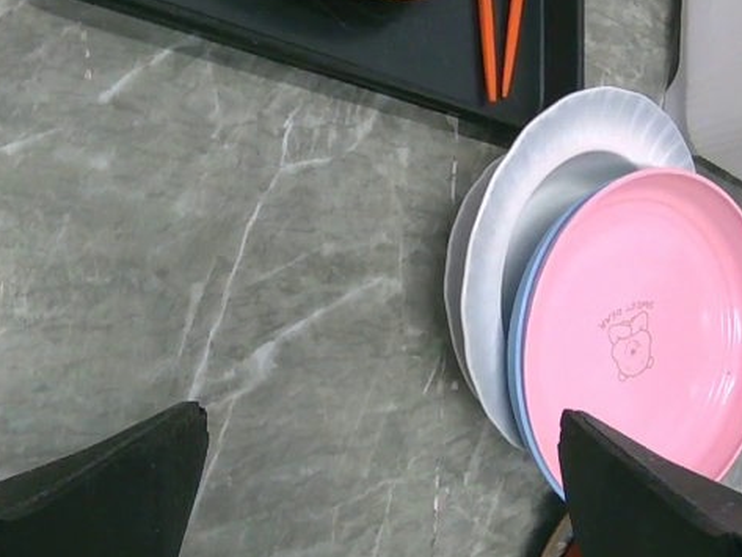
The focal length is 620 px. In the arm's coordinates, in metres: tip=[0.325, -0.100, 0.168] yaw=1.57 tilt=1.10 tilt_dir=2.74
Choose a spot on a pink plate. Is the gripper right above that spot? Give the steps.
Pink plate: at (650, 336)
Going straight down, the gripper lands at: (185, 408)
Offset right in the image ≈ 0.251 m
Offset up in the image ≈ 0.043 m
Image right, in the arm's axes = (cos(yaw), sin(yaw)) = (cos(1.57), sin(1.57)) = (0.001, 1.000)
Image up, in the arm's axes = (-sin(yaw), cos(yaw)) = (-1.000, 0.001)
Move = offset right · image right + offset up · image up = 0.251 · (0.001, 1.000) + 0.043 · (-1.000, 0.001) = (-0.043, 0.251) m
Target = tip + move = (0.325, -0.100) + (-0.043, 0.251) = (0.282, 0.151) m
Length of the move = √((-0.043)² + 0.251²) = 0.255 m
Lined up (within 0.02 m)? 0.255 ≥ 0.02, so no
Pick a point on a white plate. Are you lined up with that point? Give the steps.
White plate: at (601, 132)
Going straight down, the gripper lands at: (185, 408)
Offset right in the image ≈ 0.186 m
Offset up in the image ≈ 0.147 m
Image right, in the arm's axes = (cos(yaw), sin(yaw)) = (cos(1.57), sin(1.57)) = (0.001, 1.000)
Image up, in the arm's axes = (-sin(yaw), cos(yaw)) = (-1.000, 0.001)
Move = offset right · image right + offset up · image up = 0.186 · (0.001, 1.000) + 0.147 · (-1.000, 0.001) = (-0.147, 0.186) m
Target = tip + move = (0.325, -0.100) + (-0.147, 0.186) = (0.178, 0.086) m
Length of the move = √((-0.147)² + 0.186²) = 0.237 m
Lined up (within 0.02 m)? 0.237 ≥ 0.02, so no
